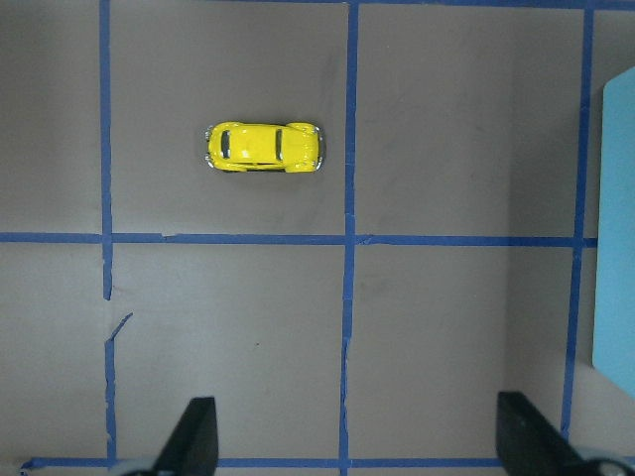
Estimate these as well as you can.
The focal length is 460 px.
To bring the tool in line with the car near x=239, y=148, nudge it left.
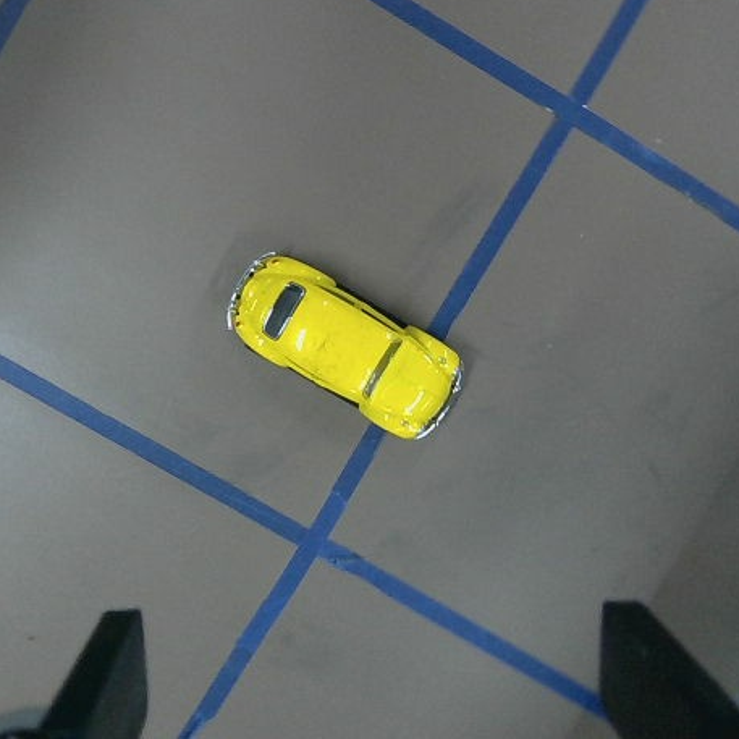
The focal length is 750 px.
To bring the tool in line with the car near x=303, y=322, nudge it left.
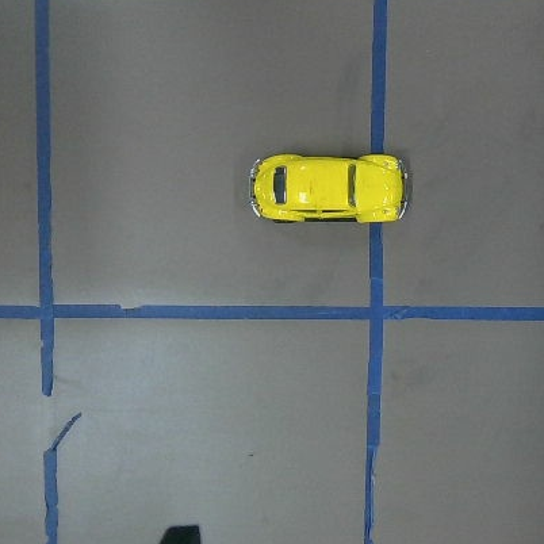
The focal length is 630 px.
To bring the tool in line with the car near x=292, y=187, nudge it left.
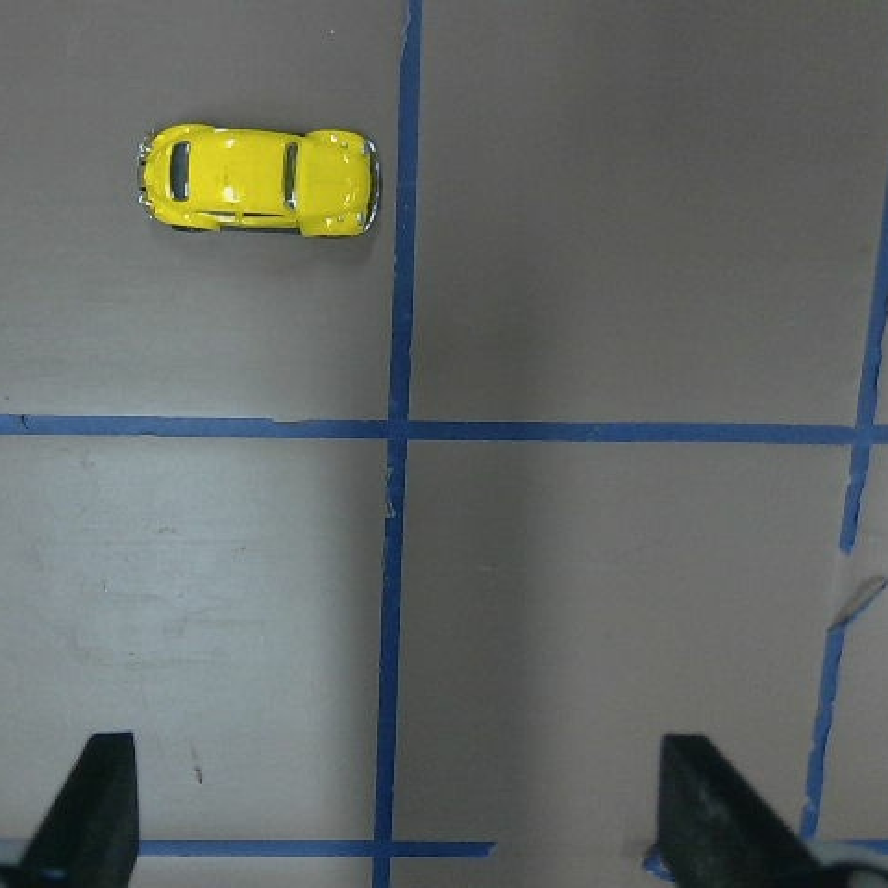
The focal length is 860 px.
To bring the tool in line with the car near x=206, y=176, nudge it left.
